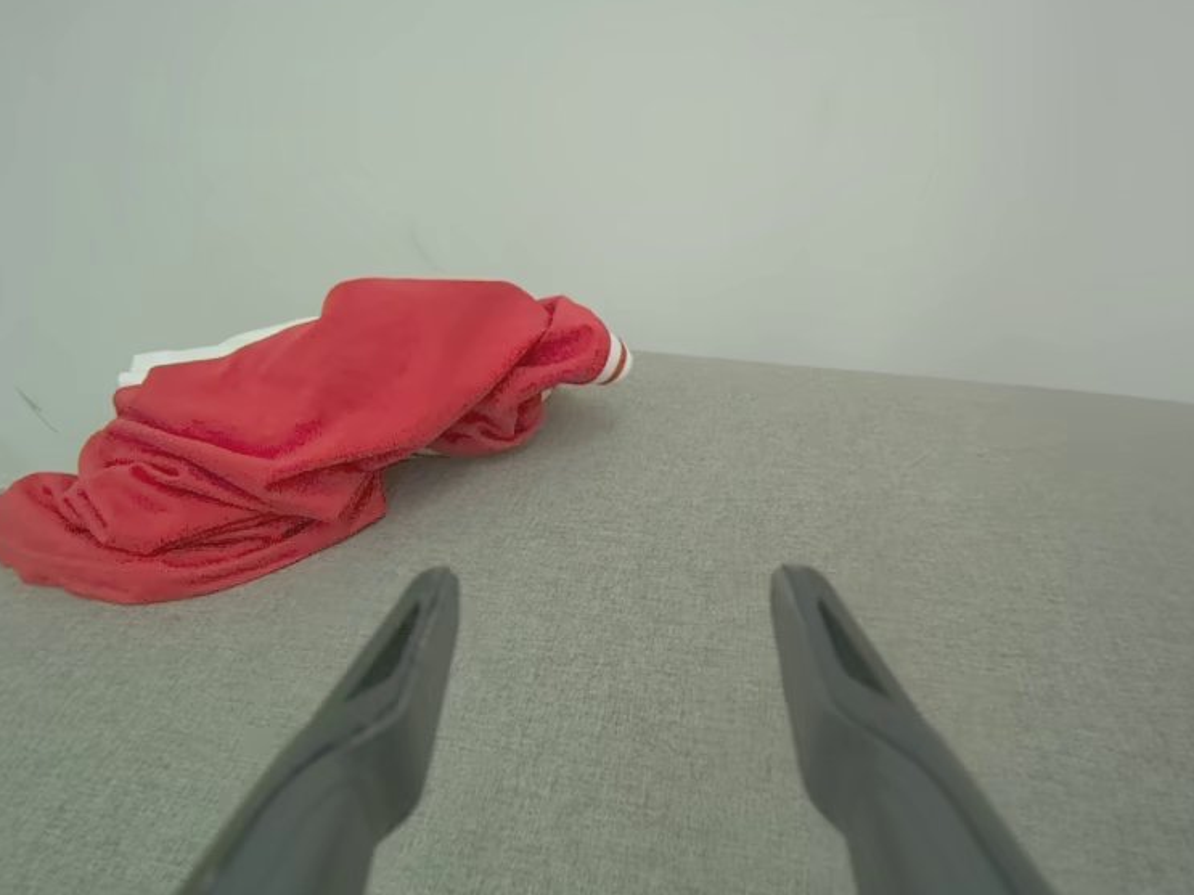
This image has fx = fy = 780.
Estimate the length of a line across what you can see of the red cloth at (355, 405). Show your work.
Physical span ≈ 25.8 cm
Edges: (6, 564), (578, 305)
Span in the image = √((578 - 6)² + (564 - 305)²) = 628 px
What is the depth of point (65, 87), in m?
0.64
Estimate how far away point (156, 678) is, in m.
0.25
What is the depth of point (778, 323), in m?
0.63
